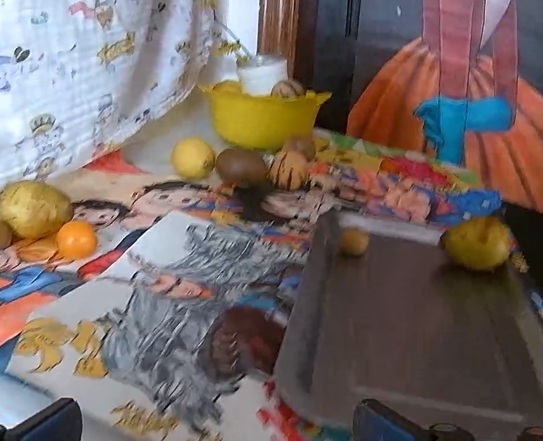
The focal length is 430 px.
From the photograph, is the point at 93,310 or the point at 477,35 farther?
the point at 477,35

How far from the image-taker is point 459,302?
1.073 feet

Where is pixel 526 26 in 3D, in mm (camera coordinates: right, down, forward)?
(626, -500, 827)

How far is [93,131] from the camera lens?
0.436 meters

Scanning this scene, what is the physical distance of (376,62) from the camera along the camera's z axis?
3.149 feet

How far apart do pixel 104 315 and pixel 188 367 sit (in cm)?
7.1

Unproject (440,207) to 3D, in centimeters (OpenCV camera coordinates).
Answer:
(22.0, -2.3, 52.5)

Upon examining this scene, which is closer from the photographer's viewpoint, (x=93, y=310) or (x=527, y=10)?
(x=93, y=310)

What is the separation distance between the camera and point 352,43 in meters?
0.956

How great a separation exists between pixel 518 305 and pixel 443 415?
163 millimetres

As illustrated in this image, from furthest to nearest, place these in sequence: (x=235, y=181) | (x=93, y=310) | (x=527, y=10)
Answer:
1. (x=527, y=10)
2. (x=235, y=181)
3. (x=93, y=310)

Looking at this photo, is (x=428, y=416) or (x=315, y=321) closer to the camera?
(x=428, y=416)

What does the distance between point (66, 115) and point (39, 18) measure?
106 mm

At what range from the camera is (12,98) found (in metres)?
0.306

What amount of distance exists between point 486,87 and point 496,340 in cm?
83.5

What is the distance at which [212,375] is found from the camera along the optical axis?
8.06 inches

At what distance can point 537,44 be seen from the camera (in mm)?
834

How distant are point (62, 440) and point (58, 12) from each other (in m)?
0.376

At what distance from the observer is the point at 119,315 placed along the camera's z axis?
24.5 cm

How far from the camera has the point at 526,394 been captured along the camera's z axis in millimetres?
229

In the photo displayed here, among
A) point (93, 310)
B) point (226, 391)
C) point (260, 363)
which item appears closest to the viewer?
point (226, 391)

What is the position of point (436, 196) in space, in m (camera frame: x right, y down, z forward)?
(0.223, -0.039, 0.547)

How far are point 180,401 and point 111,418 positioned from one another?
34mm
